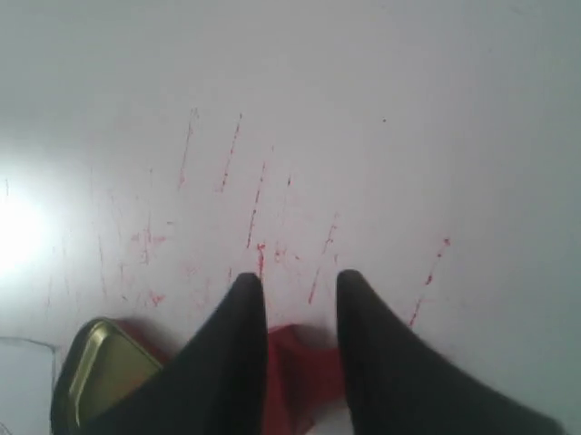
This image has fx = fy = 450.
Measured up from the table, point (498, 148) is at 0 millimeters.
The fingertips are 67 millimeters off the table.
